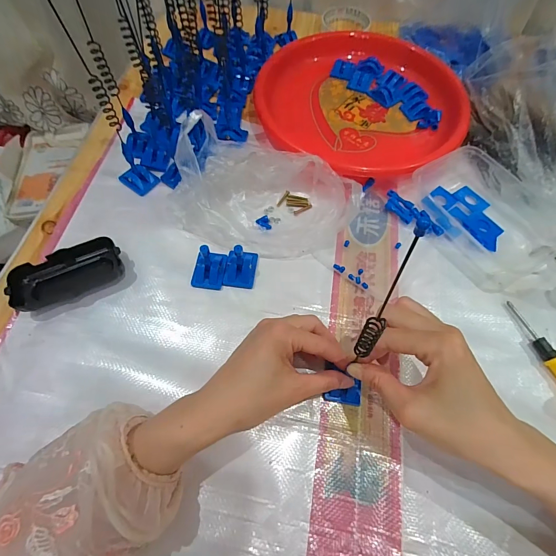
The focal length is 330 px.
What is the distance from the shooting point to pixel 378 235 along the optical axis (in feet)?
1.35

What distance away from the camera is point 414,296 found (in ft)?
1.23

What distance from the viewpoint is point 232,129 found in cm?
47.2

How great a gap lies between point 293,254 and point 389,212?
139 millimetres

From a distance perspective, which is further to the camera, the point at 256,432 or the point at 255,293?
the point at 255,293

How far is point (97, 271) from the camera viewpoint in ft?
1.22

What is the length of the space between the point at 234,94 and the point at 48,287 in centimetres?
37.7

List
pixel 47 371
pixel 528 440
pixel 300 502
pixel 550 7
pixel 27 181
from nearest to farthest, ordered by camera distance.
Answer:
1. pixel 528 440
2. pixel 300 502
3. pixel 47 371
4. pixel 550 7
5. pixel 27 181

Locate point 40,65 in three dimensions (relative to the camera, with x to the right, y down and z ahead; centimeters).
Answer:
(-60.2, -53.6, 84.4)

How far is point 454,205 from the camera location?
42.5cm

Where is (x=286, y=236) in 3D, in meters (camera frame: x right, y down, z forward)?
(0.010, -0.049, 0.391)

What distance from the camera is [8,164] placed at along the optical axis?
2.931 feet

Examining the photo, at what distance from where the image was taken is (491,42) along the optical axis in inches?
19.31

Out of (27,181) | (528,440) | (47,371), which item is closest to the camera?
(528,440)

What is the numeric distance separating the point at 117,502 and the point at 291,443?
145 millimetres

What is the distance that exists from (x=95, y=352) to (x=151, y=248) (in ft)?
0.42

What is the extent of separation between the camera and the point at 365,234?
410mm

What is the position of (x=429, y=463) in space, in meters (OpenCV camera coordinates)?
(0.135, 0.165, 0.297)

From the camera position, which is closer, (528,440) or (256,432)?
(528,440)

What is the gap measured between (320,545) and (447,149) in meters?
0.48

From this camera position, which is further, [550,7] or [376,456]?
[550,7]

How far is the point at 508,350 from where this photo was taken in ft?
1.15

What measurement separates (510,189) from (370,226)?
0.638 feet
